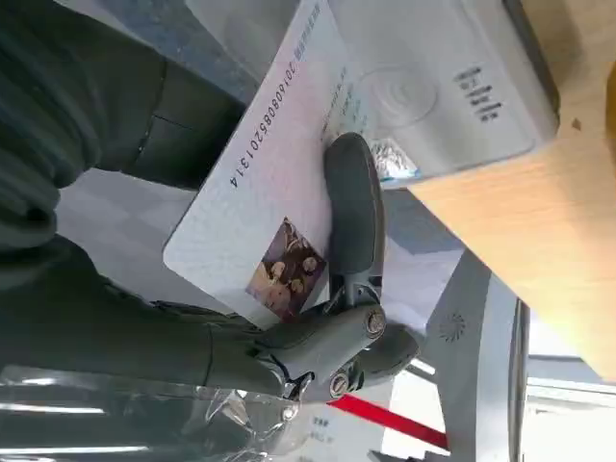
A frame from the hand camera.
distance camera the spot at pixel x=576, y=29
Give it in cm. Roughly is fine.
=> 13cm
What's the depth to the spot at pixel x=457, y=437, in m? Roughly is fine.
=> 1.08m
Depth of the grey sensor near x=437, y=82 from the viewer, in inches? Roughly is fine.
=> 5in
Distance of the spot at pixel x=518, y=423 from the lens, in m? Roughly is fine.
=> 1.39m
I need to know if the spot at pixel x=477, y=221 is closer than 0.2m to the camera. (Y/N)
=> N
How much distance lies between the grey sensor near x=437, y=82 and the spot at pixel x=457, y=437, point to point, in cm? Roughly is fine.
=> 118cm
